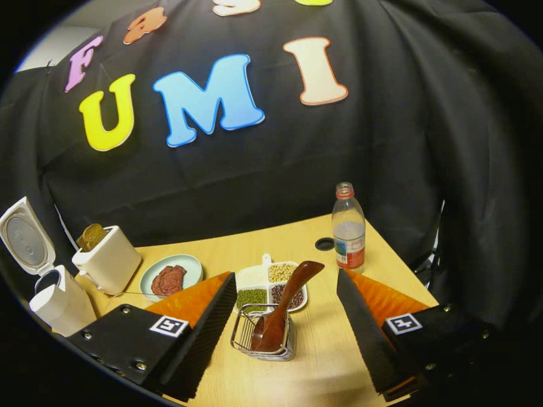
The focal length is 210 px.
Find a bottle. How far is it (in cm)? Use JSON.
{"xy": [348, 213], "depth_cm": 32.4}
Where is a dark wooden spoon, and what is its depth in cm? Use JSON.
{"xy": [268, 330], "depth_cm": 21.5}
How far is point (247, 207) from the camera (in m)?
0.72
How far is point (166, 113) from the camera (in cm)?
57.7
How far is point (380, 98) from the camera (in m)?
0.61
